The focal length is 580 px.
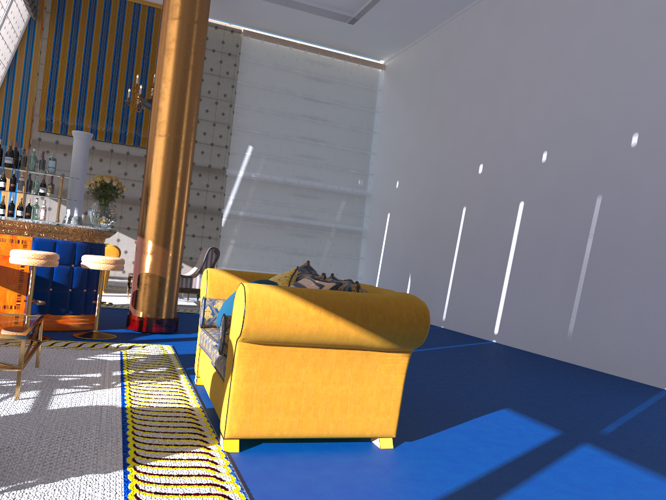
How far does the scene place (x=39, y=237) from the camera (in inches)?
219

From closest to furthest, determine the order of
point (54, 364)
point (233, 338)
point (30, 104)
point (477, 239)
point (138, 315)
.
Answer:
point (233, 338) < point (54, 364) < point (138, 315) < point (477, 239) < point (30, 104)

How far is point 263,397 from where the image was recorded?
113 inches

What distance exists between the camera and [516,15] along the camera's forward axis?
917 cm

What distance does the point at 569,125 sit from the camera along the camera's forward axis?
782 cm

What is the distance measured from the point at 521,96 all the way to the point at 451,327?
13.0 feet

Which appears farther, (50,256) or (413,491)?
(50,256)

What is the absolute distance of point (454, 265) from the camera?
10091 millimetres

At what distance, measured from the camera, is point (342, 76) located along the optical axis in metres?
13.4

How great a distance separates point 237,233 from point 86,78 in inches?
168

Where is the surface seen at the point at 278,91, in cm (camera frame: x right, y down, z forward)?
(-149, -367, 1287)

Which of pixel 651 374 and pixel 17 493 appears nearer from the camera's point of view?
pixel 17 493

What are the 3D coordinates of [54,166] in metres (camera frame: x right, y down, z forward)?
(-3.36, -1.04, 6.66)

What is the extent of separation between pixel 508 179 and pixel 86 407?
23.7ft

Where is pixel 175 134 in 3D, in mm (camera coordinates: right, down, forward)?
(-1820, -1300, 6169)

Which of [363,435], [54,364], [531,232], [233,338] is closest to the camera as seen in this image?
[233,338]

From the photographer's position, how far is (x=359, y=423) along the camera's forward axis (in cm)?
305

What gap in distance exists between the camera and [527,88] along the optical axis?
8.72 m

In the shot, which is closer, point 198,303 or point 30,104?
point 198,303

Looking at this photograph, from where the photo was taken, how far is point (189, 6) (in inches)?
243

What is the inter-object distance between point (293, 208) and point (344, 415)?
10.3m

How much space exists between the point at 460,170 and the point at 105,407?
8.08m

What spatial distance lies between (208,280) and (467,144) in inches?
279
